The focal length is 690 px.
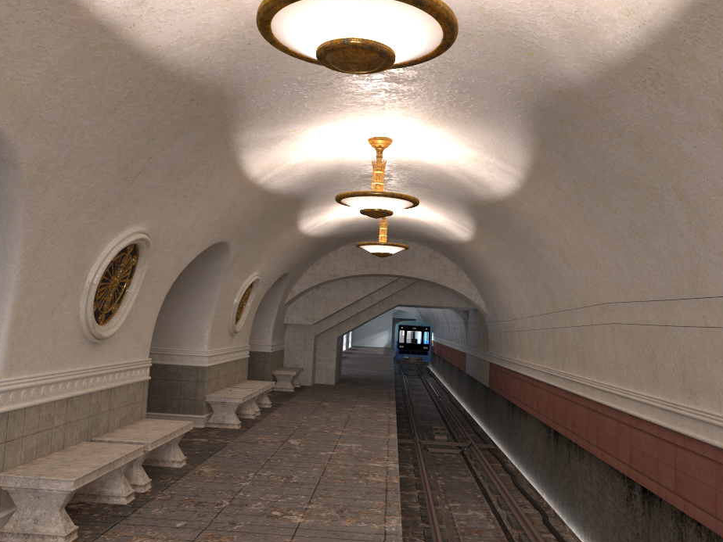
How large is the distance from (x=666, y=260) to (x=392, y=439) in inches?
239

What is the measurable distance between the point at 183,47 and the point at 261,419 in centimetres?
866

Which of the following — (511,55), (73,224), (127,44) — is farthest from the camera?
(73,224)

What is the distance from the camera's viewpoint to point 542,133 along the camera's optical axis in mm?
6298

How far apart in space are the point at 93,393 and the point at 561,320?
21.5 feet

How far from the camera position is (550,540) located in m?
9.52

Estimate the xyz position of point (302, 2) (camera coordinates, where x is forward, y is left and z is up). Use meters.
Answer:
(3.15, 0.27, 1.22)

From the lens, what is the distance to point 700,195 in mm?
4863

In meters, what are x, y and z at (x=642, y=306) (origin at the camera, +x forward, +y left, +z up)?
(6.88, -2.78, -0.36)

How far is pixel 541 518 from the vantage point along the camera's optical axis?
10616mm

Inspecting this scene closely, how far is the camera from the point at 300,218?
12.1 metres

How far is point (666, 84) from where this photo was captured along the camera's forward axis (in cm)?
427

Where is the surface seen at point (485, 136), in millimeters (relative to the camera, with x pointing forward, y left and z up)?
(7225, -1293, 1404)

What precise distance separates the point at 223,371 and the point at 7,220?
7.70 metres

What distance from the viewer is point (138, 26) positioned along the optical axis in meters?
4.33

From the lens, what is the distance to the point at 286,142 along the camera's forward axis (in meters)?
7.80

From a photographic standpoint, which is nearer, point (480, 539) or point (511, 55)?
point (511, 55)

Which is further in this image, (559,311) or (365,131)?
(559,311)

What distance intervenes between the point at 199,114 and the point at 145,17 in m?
1.72

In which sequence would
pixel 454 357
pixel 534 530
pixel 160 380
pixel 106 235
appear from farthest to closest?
pixel 454 357, pixel 160 380, pixel 534 530, pixel 106 235

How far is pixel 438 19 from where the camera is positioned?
10.7 feet

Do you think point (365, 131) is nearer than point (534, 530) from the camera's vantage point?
Yes

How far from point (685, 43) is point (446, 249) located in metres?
12.7
